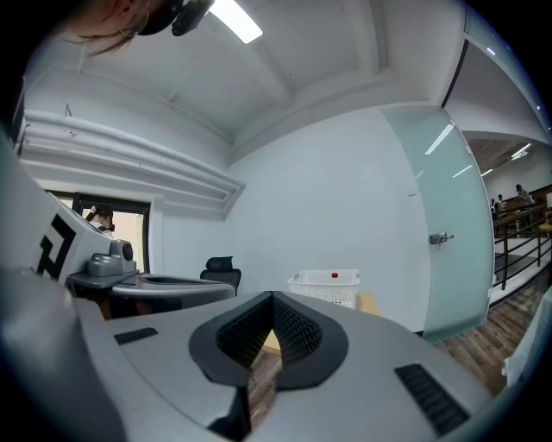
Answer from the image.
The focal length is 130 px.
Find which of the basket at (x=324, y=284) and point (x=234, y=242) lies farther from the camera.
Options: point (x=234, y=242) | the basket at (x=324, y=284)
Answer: point (x=234, y=242)
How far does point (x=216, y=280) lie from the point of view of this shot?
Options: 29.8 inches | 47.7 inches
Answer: 47.7 inches
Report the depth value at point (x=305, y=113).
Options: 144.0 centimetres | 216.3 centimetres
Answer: 144.0 centimetres
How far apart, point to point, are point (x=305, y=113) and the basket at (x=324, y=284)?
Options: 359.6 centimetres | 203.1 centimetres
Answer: 203.1 centimetres
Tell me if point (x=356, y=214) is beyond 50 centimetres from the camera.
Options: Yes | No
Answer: Yes
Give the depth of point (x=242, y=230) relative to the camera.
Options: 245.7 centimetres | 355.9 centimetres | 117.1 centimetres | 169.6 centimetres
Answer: 169.6 centimetres
